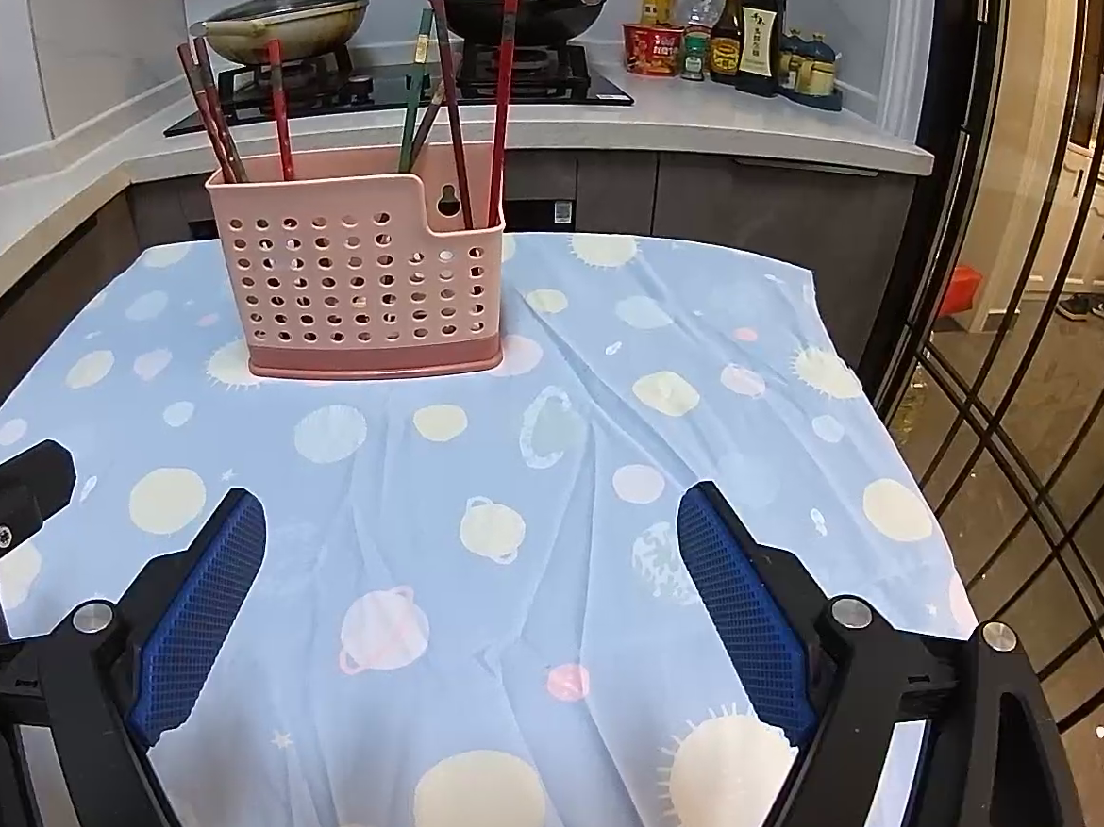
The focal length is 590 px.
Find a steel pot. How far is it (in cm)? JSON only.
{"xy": [315, 19], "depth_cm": 85.7}
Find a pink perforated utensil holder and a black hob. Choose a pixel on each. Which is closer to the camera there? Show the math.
Pink perforated utensil holder: pixel (357, 271), depth ~ 36.0 cm
Black hob: pixel (545, 74), depth ~ 95.4 cm
Depths: 36.0 < 95.4
Closer to the camera: pink perforated utensil holder
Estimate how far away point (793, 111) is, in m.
0.885
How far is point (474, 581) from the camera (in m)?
0.271
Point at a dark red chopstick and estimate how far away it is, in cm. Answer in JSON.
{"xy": [278, 91], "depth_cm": 35.7}
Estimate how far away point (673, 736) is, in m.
0.198
